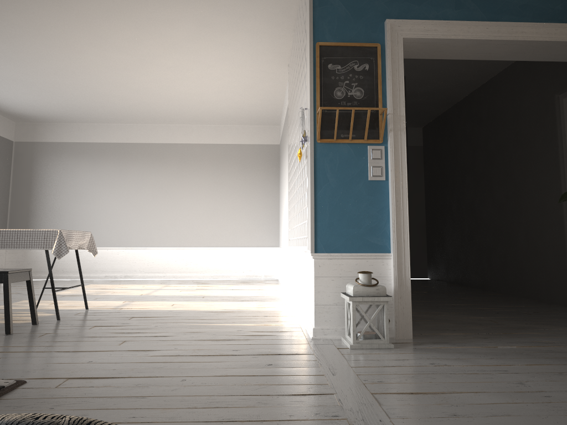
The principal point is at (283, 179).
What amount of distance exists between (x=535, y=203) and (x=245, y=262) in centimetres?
532

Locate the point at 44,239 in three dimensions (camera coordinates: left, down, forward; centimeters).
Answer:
(208, 53, 427)

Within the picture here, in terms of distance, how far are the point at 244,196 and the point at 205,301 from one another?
13.4ft

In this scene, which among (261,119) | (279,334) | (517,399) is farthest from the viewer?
(261,119)

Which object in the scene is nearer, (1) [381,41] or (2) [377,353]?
(2) [377,353]

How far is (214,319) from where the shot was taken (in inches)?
170

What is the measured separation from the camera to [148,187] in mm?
9490

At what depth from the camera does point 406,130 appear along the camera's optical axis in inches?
145

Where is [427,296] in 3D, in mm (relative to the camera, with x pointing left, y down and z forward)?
(-1818, 1492, 6198)

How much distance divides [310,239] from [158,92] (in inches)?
196

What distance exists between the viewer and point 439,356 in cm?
291

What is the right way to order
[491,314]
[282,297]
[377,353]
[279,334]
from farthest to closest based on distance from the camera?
[282,297]
[491,314]
[279,334]
[377,353]

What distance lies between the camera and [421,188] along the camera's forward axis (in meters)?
9.75

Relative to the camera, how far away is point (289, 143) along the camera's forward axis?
618 centimetres

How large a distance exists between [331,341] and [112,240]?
22.9 ft

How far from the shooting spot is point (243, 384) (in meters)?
2.32

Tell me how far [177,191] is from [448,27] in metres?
6.79

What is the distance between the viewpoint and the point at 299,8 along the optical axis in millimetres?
4712

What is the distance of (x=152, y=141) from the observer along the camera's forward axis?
9.61m

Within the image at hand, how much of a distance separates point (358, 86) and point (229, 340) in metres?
2.07

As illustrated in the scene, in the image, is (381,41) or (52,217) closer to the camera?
(381,41)

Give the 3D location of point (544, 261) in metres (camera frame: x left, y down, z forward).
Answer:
(-3.00, 0.95, 5.64)

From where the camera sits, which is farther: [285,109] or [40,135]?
[40,135]
